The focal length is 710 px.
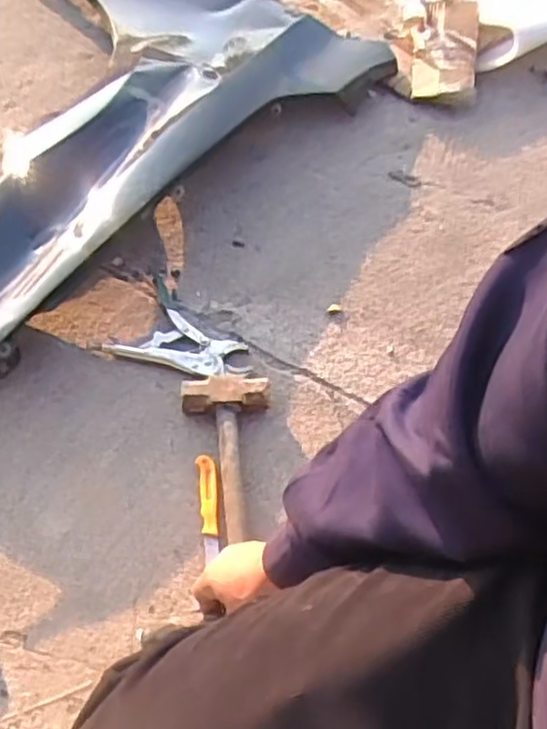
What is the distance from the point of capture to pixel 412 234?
112.7 cm

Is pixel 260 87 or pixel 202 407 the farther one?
pixel 260 87

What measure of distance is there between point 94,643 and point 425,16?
1.18m

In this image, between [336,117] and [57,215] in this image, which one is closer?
[57,215]

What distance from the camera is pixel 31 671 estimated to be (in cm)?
72.1

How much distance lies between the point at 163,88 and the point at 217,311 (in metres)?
0.39

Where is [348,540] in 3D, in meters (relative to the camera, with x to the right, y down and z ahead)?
(0.052, 0.127, 0.509)

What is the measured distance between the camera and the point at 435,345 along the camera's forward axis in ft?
3.35

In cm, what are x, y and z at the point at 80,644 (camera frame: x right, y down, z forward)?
(-21.2, 30.8, 74.2)

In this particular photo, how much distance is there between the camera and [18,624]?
74.5 cm

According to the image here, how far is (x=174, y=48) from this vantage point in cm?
118.4

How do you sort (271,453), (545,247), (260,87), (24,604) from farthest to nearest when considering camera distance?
(260,87) > (271,453) > (24,604) > (545,247)

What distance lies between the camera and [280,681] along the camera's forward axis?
1.330 feet

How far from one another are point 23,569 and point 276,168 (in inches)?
29.30

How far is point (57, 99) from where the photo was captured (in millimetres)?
1235

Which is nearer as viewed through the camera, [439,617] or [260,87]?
[439,617]

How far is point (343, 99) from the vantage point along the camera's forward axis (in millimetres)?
1251

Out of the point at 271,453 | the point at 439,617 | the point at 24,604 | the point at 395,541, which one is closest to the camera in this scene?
the point at 439,617

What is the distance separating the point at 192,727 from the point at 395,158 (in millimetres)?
1005

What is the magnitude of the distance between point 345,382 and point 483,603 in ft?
1.78

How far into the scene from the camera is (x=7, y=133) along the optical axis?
1.17 m

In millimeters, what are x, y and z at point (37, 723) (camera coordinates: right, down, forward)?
(-245, 374, 692)

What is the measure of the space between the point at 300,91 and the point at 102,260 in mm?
433
